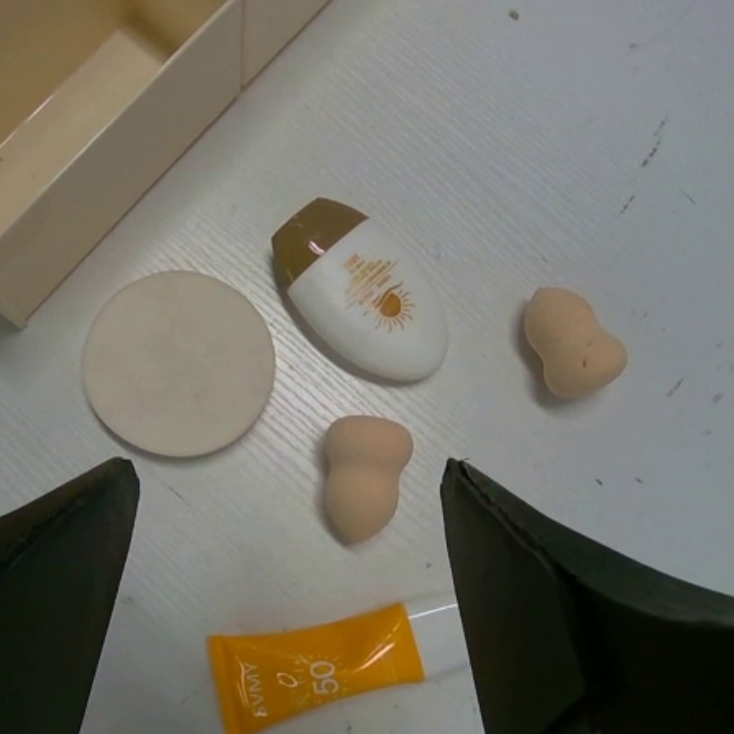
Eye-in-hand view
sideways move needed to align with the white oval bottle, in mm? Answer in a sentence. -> Seen from the wrist camera, the white oval bottle is offset from the fingertips by 25 mm right.
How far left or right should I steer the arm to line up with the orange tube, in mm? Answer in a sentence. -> I need to move sideways to line up with the orange tube, and the move is 7 mm left.
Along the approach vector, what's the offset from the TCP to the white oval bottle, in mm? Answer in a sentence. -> Ignoring sideways offset, the white oval bottle is ahead of the fingertips along the gripper's pointing direction by 150 mm.
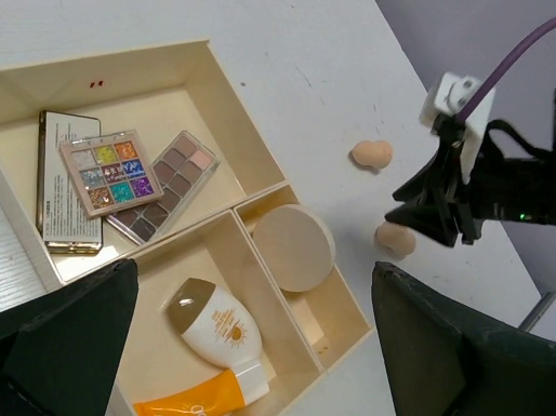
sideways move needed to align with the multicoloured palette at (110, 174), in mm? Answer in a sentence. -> Seen from the wrist camera, the multicoloured palette at (110, 174) is offset from the fingertips by 136 mm left.
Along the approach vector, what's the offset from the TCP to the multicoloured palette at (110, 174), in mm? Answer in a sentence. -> Ignoring sideways offset, the multicoloured palette at (110, 174) is ahead of the fingertips along the gripper's pointing direction by 189 mm.
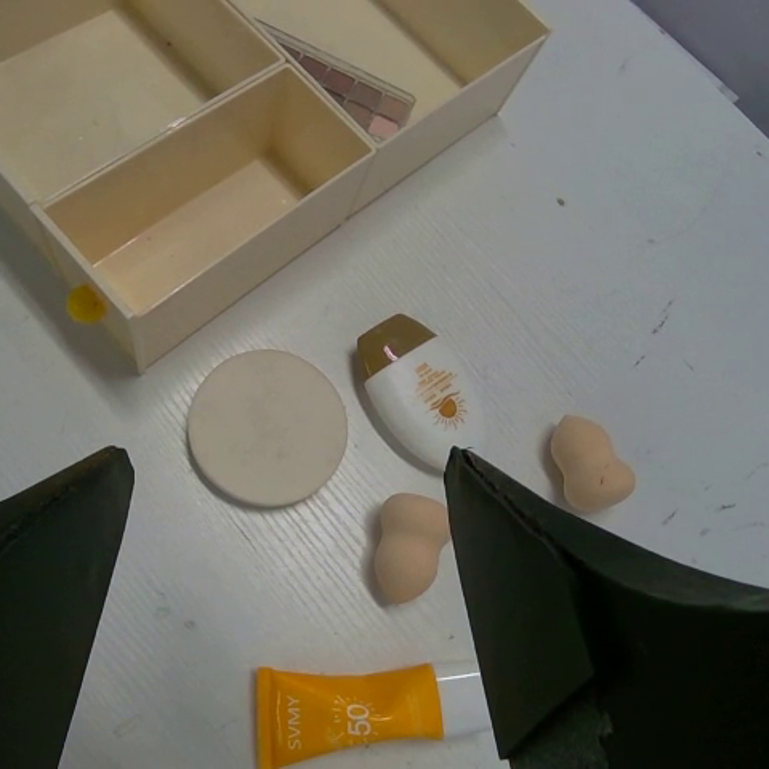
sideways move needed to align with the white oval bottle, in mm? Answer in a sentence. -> Seen from the wrist camera, the white oval bottle is offset from the fingertips by 64 mm right.
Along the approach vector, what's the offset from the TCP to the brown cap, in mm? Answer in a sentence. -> Ignoring sideways offset, the brown cap is ahead of the fingertips along the gripper's pointing direction by 176 mm.
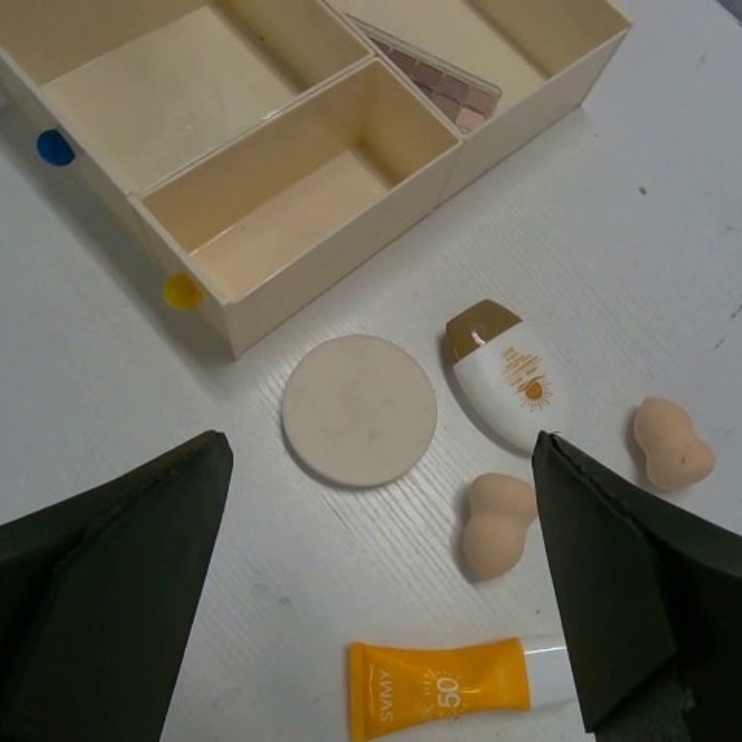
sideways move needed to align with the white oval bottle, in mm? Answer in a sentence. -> Seen from the wrist camera, the white oval bottle is offset from the fingertips by 64 mm right.
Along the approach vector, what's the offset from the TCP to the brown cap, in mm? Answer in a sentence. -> Ignoring sideways offset, the brown cap is ahead of the fingertips along the gripper's pointing direction by 176 mm.
